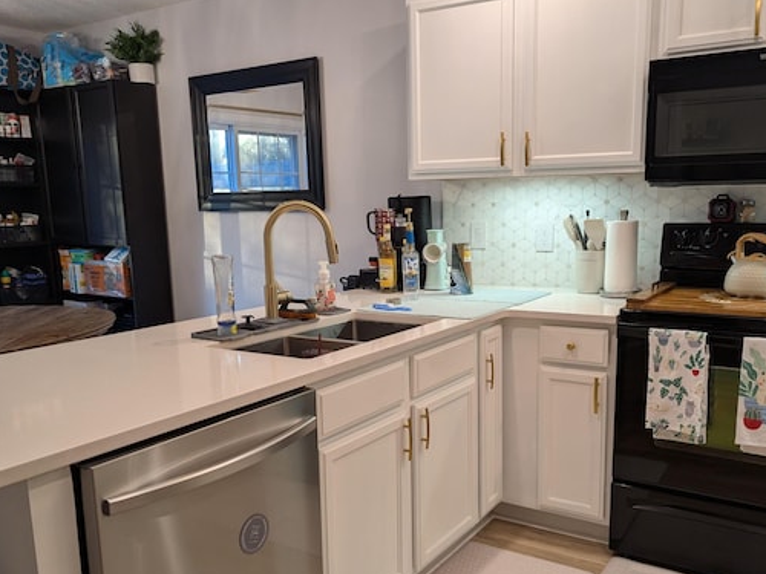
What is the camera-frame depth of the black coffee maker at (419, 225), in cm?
324.0
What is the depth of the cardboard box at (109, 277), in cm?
448.0
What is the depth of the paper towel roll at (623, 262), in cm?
278.3
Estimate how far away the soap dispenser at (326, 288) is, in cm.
250.6
